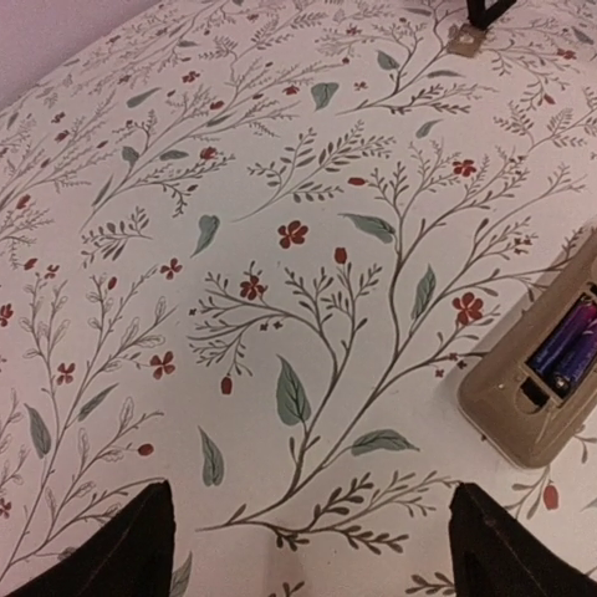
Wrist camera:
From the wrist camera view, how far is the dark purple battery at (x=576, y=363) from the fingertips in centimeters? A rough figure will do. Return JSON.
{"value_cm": 11}
